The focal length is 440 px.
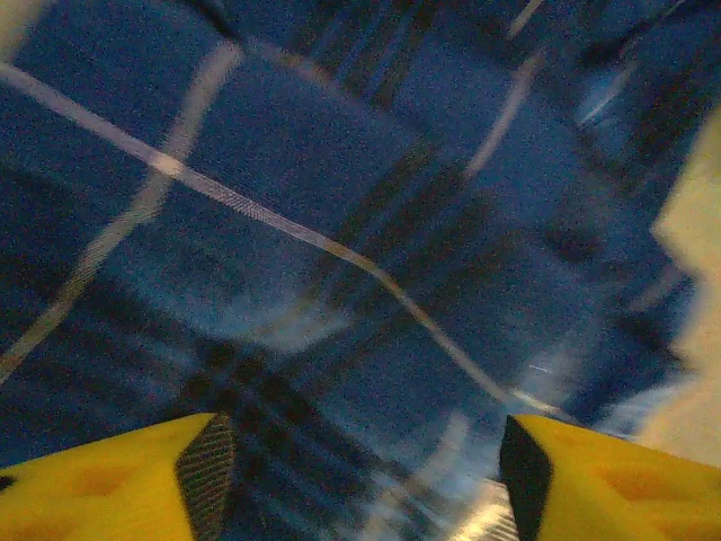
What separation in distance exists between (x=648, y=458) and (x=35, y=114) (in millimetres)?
159

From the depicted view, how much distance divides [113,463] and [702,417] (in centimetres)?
42.3

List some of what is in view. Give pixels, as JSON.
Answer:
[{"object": "cloth", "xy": [339, 225]}]

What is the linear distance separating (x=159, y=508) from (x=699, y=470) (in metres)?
0.08

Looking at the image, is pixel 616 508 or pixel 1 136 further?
pixel 1 136

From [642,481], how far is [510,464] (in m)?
0.02

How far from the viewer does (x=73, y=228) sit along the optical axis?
0.408 feet

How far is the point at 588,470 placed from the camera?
0.07 m

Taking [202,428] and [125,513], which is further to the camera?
[202,428]

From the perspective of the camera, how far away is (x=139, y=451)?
0.236 feet

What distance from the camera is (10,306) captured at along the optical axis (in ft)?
0.39

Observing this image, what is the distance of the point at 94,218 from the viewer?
0.13 meters

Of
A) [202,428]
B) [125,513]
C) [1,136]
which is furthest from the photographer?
[1,136]

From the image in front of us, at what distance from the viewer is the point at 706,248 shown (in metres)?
0.32

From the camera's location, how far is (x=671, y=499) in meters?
0.06

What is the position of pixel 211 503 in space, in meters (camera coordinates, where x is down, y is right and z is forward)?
(0.044, -0.028, 0.083)

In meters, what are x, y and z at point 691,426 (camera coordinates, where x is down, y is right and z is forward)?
(0.121, 0.255, 0.339)

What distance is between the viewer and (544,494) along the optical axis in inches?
2.84
